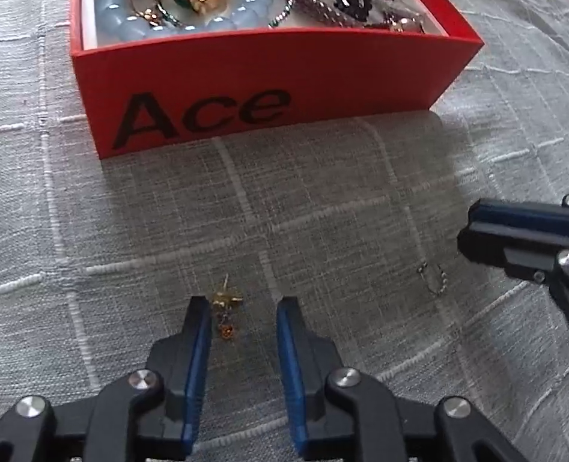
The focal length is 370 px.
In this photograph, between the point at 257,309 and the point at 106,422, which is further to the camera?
the point at 257,309

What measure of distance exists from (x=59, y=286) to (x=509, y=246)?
0.542 ft

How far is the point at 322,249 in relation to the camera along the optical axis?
0.473 feet

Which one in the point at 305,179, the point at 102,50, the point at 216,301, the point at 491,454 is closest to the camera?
the point at 491,454

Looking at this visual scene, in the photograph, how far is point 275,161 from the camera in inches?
5.90

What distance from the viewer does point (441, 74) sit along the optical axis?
0.160m

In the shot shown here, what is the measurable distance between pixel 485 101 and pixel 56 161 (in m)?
0.253

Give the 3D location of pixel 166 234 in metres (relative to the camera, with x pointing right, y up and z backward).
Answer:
(-0.043, -0.001, -0.129)

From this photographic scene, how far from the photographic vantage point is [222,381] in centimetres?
11.8

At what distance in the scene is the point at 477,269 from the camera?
0.543 ft

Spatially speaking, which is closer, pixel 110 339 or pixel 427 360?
pixel 110 339

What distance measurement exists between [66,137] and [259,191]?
0.084m

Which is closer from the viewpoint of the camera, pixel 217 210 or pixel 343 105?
pixel 217 210

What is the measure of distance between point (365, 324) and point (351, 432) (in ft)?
0.237

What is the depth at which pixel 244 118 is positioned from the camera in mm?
144

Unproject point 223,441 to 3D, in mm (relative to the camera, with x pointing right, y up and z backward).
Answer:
(-19, -72, -110)

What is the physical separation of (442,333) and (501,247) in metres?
0.047

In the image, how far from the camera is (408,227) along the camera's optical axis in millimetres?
160

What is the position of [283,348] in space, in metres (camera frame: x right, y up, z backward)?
(0.000, -0.033, -0.101)

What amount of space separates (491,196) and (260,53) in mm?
149

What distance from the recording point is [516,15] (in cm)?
31.7

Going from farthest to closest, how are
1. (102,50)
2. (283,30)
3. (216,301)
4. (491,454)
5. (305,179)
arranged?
(305,179), (216,301), (283,30), (102,50), (491,454)

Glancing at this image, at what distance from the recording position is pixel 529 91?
0.248 metres
